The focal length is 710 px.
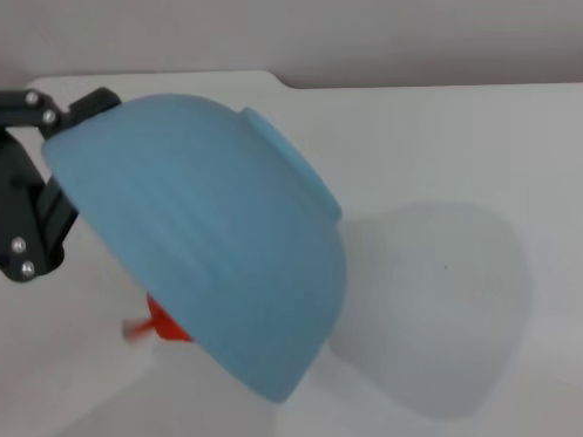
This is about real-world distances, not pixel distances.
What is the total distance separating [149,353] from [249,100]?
0.824 feet

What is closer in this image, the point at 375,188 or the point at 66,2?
the point at 375,188

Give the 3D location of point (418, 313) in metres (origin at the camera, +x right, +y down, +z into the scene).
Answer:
(0.073, 0.055, 0.409)

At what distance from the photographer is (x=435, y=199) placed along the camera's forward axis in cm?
45.7

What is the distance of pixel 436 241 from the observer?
17.11 inches

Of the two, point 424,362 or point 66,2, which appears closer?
point 424,362

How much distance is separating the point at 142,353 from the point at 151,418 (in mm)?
55

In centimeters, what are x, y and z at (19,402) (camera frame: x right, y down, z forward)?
(-19.7, 13.4, 53.5)

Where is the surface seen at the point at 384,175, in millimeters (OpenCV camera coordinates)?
(65, -30, 494)

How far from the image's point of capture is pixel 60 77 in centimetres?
84.3

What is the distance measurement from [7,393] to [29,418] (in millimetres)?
43

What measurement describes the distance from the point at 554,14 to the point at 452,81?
107 mm

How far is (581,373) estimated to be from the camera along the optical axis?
34.3 centimetres

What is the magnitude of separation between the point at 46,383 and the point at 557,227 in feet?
1.225

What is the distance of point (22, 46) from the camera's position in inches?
31.80

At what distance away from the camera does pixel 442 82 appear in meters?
0.575

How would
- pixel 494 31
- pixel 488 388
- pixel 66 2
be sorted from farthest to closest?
pixel 66 2 → pixel 494 31 → pixel 488 388

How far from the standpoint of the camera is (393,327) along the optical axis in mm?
411

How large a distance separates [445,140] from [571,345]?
180 mm

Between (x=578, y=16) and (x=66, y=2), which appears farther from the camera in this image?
(x=66, y=2)

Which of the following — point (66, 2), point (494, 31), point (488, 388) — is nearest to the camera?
point (488, 388)

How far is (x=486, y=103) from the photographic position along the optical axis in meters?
0.488

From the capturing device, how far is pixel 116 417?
18.75 inches
